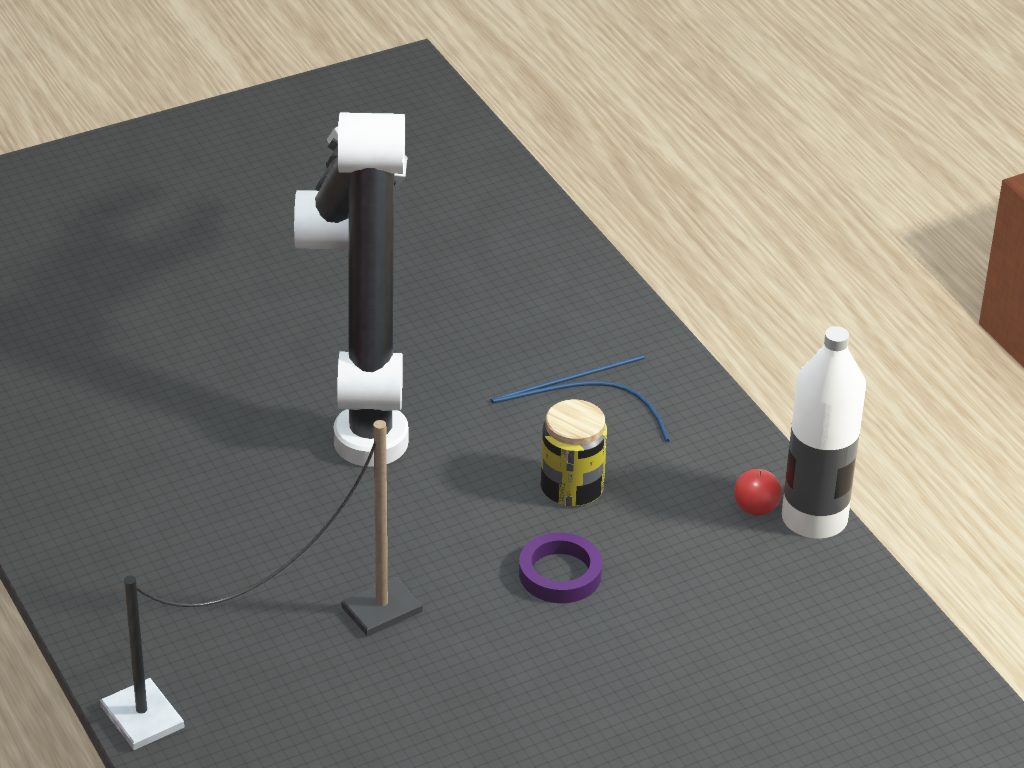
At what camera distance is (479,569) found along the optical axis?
3694 millimetres

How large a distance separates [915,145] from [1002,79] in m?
0.315

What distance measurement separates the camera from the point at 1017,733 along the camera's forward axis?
3.495m

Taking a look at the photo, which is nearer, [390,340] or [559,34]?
[390,340]

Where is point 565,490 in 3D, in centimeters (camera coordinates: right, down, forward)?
(7.0, 14.0, 376.4)

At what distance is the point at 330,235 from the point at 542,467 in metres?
0.414

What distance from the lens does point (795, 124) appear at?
18.864ft

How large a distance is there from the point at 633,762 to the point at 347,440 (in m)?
0.652

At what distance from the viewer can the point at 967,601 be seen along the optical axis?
4717mm

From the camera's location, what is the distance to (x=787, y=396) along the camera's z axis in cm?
510.5

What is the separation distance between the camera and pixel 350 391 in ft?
12.363

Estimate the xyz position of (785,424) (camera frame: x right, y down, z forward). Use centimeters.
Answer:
(48.3, 7.2, 504.7)

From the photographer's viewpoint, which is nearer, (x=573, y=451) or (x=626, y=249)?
(x=573, y=451)

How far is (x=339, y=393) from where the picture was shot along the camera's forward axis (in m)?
3.770

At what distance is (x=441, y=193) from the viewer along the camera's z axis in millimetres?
4313

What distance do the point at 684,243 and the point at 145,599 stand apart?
6.704 ft

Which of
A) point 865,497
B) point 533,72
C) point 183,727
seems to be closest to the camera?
point 183,727
